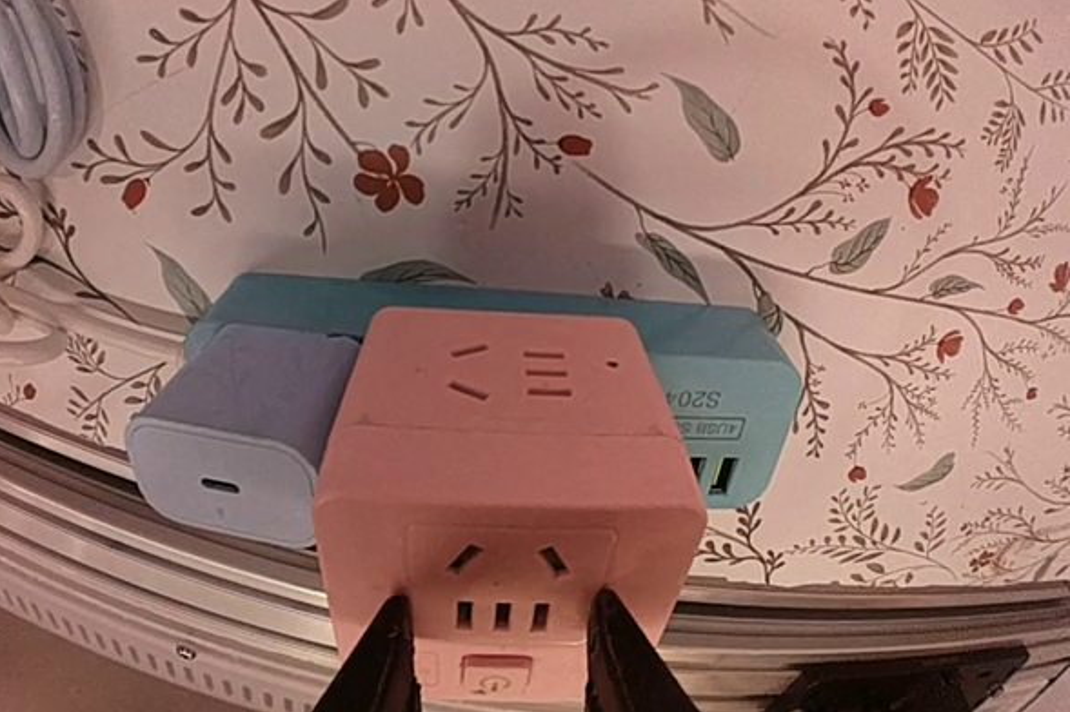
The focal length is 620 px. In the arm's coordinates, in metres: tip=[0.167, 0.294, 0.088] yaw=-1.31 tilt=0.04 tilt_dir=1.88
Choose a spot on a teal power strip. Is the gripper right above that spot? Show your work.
Teal power strip: pixel (729, 378)
Spot straight below the gripper: (498, 620)
Gap right in the picture: about 0.054 m
Gap up in the picture: about 0.009 m
Picture right, in the arm's axes = (cos(yaw), sin(yaw)) = (cos(-1.31), sin(-1.31)) = (0.258, -0.966)
Picture up, in the arm's axes = (-sin(yaw), cos(yaw)) = (0.966, 0.258)
Move = gap right * picture right + gap up * picture up = 0.054 * (0.258, -0.966) + 0.009 * (0.966, 0.258) = (0.023, -0.050) m
Goal = tip + move = (0.167, 0.294) + (0.023, -0.050) = (0.190, 0.244) m
Distance to move = sqrt(0.023^2 + (-0.050)^2) = 0.055 m
Lined up (within 0.02 m)? 0.055 >= 0.02, so no
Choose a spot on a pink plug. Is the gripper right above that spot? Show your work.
Pink plug: pixel (507, 476)
Spot straight below the gripper: (498, 620)
Gap right in the picture: about 0.002 m
Gap up in the picture: about 0.027 m
Picture right, in the arm's axes = (cos(yaw), sin(yaw)) = (cos(-1.31), sin(-1.31)) = (0.258, -0.966)
Picture up, in the arm's axes = (-sin(yaw), cos(yaw)) = (0.966, 0.258)
Move = gap right * picture right + gap up * picture up = 0.002 * (0.258, -0.966) + 0.027 * (0.966, 0.258) = (0.027, 0.005) m
Goal = tip + move = (0.167, 0.294) + (0.027, 0.005) = (0.194, 0.299) m
Distance to move = sqrt(0.027^2 + 0.005^2) = 0.027 m
Lined up (within 0.02 m)? 0.027 >= 0.02, so no
